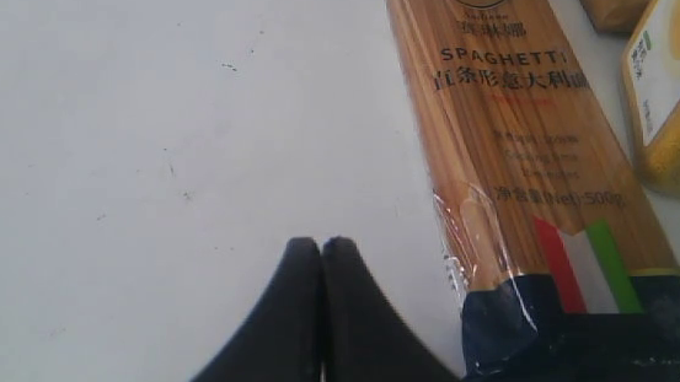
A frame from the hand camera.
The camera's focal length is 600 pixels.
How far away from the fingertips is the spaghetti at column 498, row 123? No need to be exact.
13 centimeters
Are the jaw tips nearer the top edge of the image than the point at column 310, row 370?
yes
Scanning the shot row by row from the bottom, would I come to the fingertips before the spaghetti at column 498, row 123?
yes
